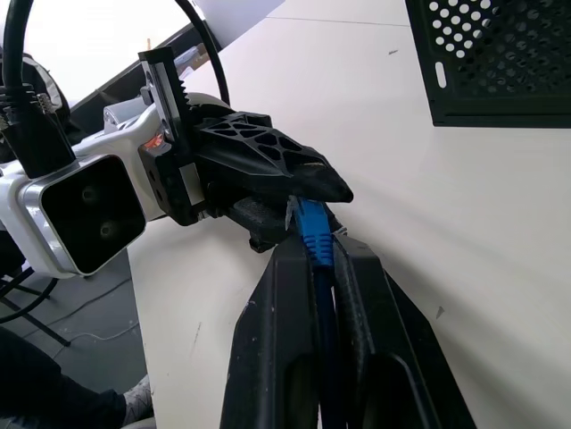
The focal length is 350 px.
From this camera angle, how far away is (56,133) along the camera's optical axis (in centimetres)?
13.9

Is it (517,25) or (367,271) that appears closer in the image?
(367,271)

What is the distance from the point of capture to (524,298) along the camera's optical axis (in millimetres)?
155

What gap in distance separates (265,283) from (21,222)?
0.12m

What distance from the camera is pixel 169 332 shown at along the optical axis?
0.24 m

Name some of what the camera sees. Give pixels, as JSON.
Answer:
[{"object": "cord", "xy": [313, 237]}]

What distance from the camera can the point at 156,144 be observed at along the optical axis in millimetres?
165

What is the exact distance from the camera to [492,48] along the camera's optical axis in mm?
198

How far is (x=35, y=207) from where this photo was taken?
13.0 cm

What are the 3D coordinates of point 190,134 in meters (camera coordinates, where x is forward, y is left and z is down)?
(0.153, 0.040, -0.035)

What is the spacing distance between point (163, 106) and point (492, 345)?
17.3 cm

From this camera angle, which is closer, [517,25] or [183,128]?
[183,128]

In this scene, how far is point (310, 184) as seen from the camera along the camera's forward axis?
0.10m

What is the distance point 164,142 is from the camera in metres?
0.16

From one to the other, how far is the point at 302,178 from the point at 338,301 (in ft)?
0.14

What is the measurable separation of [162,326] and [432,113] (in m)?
0.24

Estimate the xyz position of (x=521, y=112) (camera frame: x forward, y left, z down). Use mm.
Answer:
(216, -149, -63)
